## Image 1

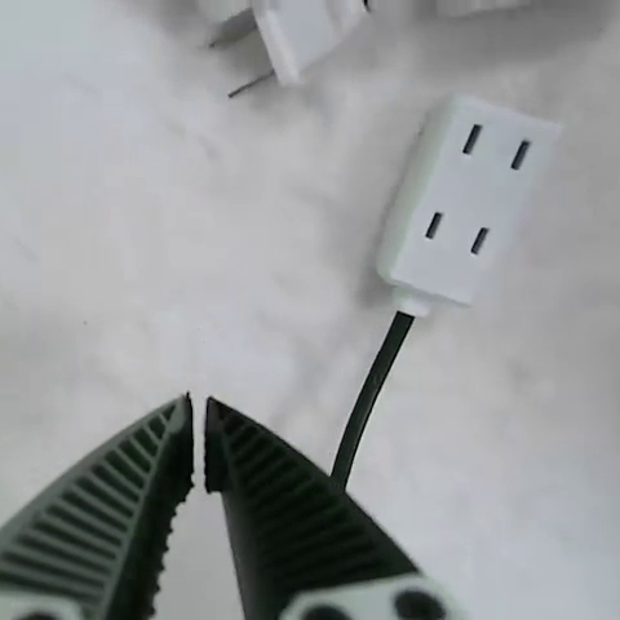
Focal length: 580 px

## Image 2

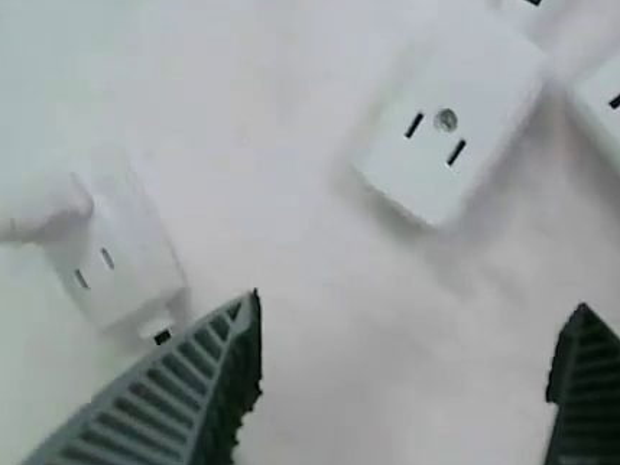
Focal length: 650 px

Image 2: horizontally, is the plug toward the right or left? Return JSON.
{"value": "right"}
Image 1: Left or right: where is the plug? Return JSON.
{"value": "right"}
